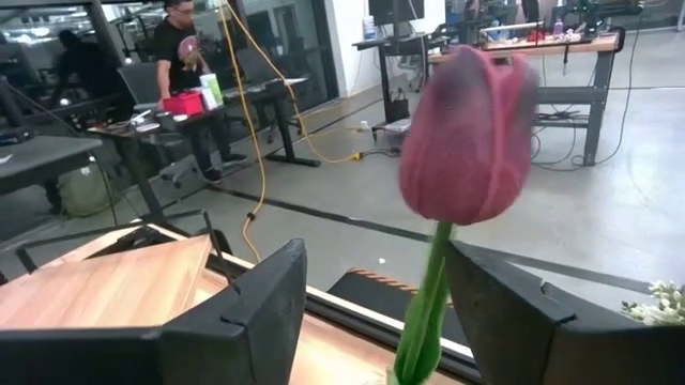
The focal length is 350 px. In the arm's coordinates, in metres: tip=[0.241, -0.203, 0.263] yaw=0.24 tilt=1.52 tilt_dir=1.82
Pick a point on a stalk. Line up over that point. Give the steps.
Stalk: pixel (423, 310)
Spot straight below the gripper: (399, 344)
Error right in the picture ≈ 0.010 m
Error up in the picture ≈ -0.002 m
Picture right, in the arm's axes = (cos(yaw), sin(yaw)) = (cos(0.24), sin(0.24)) = (0.971, 0.238)
Picture up, in the arm's axes = (-sin(yaw), cos(yaw)) = (-0.238, 0.971)
Move = error right × picture right + error up × picture up = 0.010 × (0.971, 0.238) + (-0.002) × (-0.238, 0.971) = (0.010, 0.000) m
Target = tip + move = (0.241, -0.203) + (0.010, 0.000) = (0.251, -0.203) m
Distance to move = √(0.010² + 0.000²) = 0.010 m
Lined up before moving (within 0.02 m)? 0.010 < 0.02, so yes
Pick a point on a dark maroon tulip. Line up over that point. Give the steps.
Dark maroon tulip: pixel (466, 134)
Spot straight below the gripper: (399, 344)
Error right in the picture ≈ 0.029 m
Error up in the picture ≈ 0.006 m
Picture right, in the arm's axes = (cos(yaw), sin(yaw)) = (cos(0.24), sin(0.24)) = (0.971, 0.238)
Picture up, in the arm's axes = (-sin(yaw), cos(yaw)) = (-0.238, 0.971)
Move = error right × picture right + error up × picture up = 0.029 × (0.971, 0.238) + 0.006 × (-0.238, 0.971) = (0.027, 0.013) m
Target = tip + move = (0.241, -0.203) + (0.027, 0.013) = (0.268, -0.190) m
Distance to move = √(0.027² + 0.013²) = 0.030 m
Lined up before moving (within 0.02 m)? 0.030 ≥ 0.02, so no
